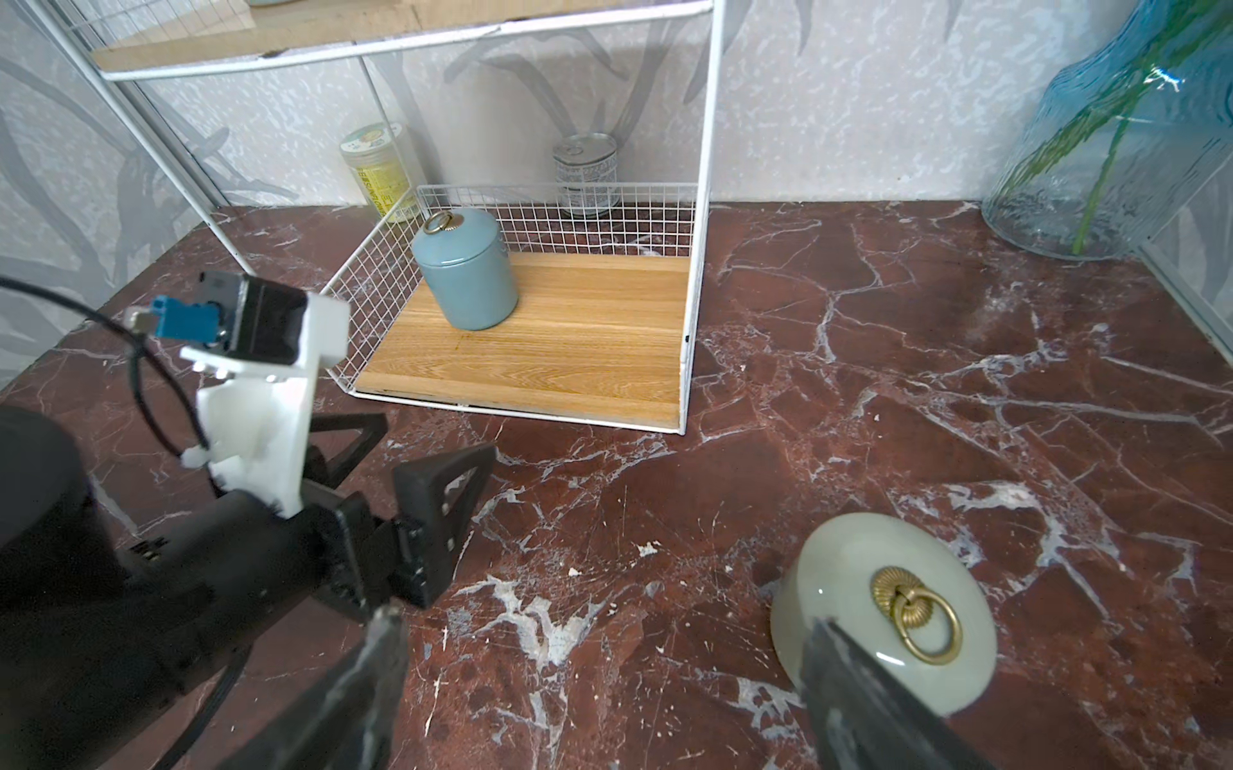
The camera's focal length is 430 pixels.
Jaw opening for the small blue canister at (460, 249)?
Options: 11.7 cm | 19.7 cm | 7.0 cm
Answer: 7.0 cm
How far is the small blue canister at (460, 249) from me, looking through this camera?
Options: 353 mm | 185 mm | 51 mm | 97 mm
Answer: 353 mm
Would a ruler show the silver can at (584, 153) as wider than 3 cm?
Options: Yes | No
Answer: Yes
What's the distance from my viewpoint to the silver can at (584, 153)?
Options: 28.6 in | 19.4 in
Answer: 19.4 in
